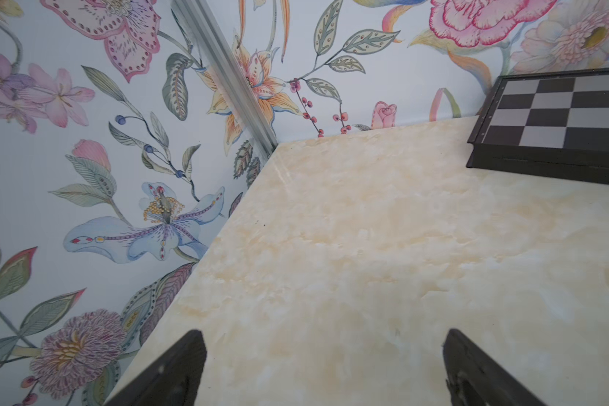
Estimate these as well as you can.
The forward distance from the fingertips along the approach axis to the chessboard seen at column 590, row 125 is 200 mm.
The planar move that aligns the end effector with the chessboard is 276 mm right and 42 mm up.
